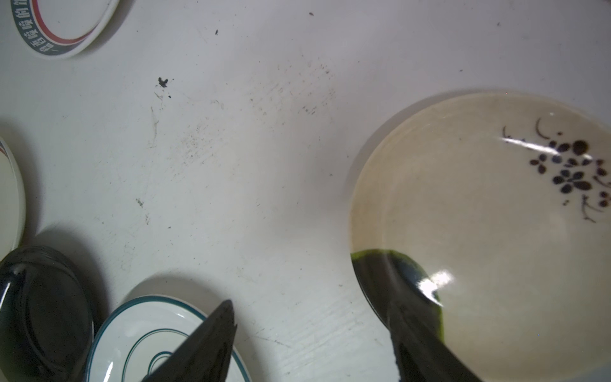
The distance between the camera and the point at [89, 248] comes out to 22.3 cm.
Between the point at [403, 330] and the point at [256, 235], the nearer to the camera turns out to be the point at [403, 330].
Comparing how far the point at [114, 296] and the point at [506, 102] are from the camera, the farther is the point at [114, 296].
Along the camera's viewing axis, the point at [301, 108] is 16.7 cm out.
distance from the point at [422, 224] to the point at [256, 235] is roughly 12.3 cm
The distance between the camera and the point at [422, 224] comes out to 14.4 cm.
